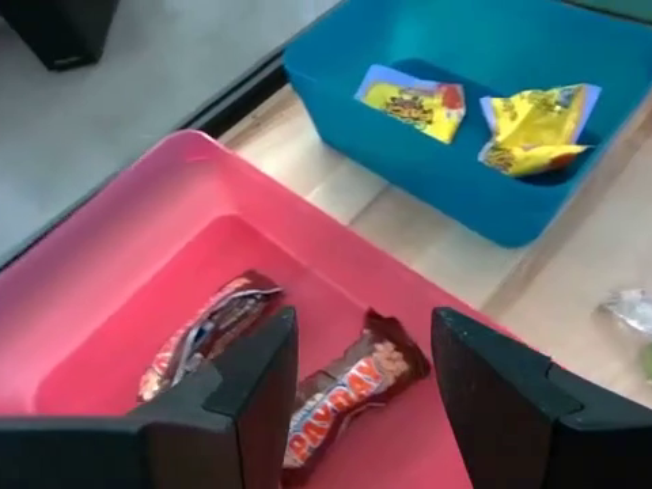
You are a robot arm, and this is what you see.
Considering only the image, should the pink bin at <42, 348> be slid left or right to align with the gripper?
right
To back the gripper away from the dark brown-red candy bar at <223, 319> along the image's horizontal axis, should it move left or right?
right
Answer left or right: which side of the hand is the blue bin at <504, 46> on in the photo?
right
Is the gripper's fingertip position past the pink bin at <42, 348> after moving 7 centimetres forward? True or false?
false
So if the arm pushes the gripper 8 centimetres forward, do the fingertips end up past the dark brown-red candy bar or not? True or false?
false
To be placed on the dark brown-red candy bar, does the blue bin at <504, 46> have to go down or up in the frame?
down
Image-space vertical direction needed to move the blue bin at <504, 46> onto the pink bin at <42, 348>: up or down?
down
